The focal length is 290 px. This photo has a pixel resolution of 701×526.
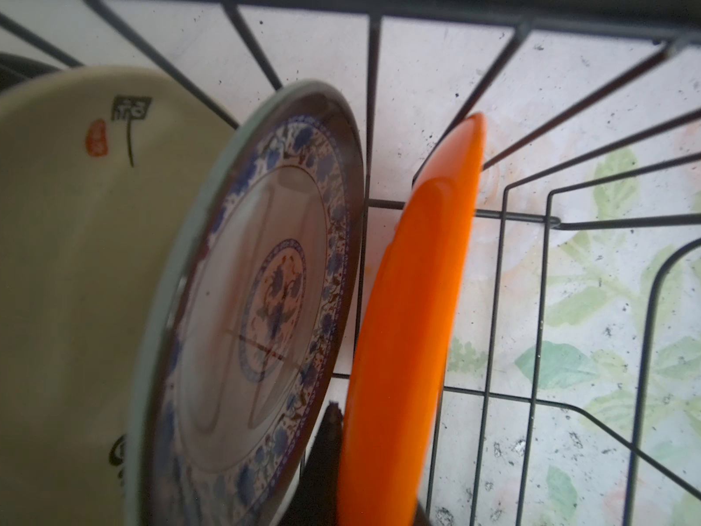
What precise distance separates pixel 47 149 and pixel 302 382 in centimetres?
12.2

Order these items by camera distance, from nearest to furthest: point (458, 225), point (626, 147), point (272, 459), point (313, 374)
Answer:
point (458, 225) < point (272, 459) < point (313, 374) < point (626, 147)

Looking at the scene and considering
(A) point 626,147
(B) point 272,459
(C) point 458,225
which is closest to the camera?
(C) point 458,225

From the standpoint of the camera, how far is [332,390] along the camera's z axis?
0.201 metres

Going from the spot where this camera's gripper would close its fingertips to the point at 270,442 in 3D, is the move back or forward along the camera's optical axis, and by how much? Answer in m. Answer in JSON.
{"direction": "forward", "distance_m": 0.029}

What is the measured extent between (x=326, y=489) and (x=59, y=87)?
10.5cm

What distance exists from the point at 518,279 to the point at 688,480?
16.9 centimetres

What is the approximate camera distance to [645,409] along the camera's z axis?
0.195m

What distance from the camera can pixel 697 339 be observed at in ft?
0.625

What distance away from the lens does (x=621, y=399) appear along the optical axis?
0.640 feet

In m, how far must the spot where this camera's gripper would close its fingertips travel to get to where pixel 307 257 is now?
0.065

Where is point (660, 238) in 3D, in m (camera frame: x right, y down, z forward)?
(0.201, -0.015, 0.187)

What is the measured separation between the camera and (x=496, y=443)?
7.88 inches

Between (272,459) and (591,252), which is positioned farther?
(591,252)

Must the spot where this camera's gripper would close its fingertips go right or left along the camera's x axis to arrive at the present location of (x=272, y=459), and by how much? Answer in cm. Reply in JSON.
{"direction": "left", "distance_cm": 3.3}

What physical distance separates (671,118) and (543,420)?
0.200 metres

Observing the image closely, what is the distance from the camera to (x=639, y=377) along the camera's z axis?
0.635ft

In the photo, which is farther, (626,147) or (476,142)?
(626,147)

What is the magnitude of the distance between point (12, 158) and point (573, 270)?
0.255m

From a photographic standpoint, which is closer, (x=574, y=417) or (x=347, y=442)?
(x=347, y=442)

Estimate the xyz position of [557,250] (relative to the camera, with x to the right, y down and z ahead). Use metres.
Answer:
(0.135, -0.008, 0.190)

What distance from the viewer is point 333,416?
103 mm

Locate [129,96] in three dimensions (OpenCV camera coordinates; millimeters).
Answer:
(-63, -45, 85)

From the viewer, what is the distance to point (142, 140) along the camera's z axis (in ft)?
0.308

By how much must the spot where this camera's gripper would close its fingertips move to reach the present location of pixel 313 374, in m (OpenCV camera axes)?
(-0.020, 0.007, 0.062)

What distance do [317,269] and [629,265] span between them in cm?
20.3

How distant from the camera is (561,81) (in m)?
0.183
